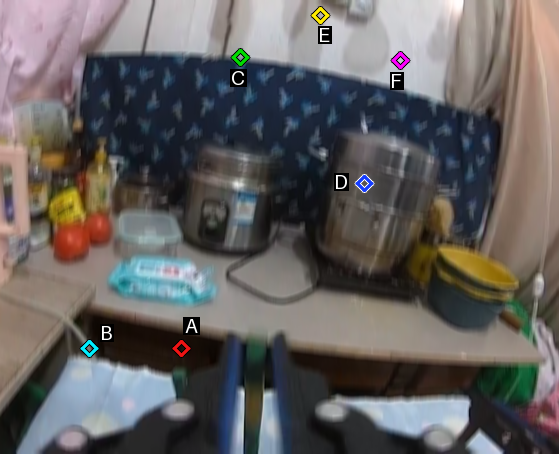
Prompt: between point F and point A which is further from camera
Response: point F

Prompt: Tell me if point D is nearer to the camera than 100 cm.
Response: Yes.

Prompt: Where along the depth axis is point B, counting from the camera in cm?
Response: 44.9

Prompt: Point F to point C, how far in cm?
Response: 56.2

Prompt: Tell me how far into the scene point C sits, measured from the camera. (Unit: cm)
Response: 108.0

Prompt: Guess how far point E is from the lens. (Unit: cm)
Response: 104.9

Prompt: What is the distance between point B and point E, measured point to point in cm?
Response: 117.9

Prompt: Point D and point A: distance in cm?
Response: 53.6

